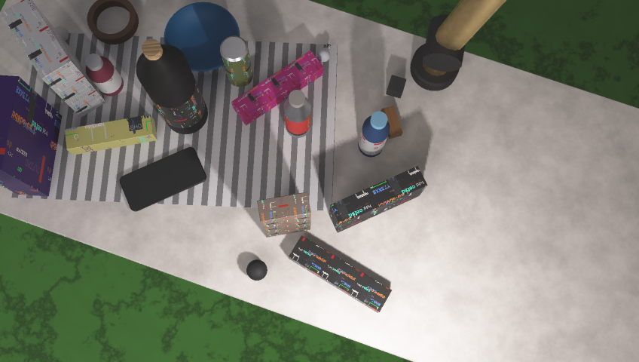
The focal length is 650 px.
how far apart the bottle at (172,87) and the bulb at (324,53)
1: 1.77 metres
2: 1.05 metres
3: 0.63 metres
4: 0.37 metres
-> 4
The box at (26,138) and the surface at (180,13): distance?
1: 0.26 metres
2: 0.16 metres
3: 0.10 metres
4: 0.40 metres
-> 4
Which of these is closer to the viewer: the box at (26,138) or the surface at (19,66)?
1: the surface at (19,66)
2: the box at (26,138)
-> 2
